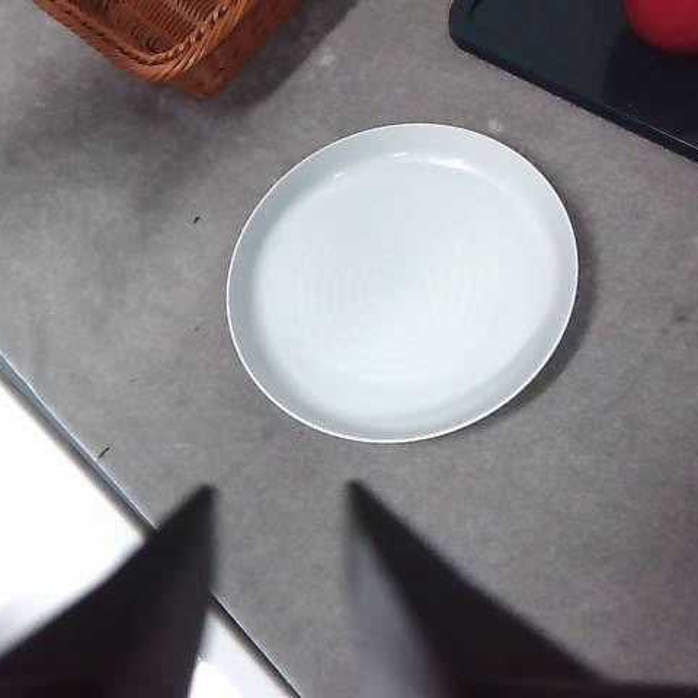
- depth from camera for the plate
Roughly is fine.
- The plate is at a depth of 36 centimetres.
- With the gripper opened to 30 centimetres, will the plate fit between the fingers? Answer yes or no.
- yes
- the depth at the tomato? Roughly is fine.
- The tomato has a depth from the camera of 32 centimetres.
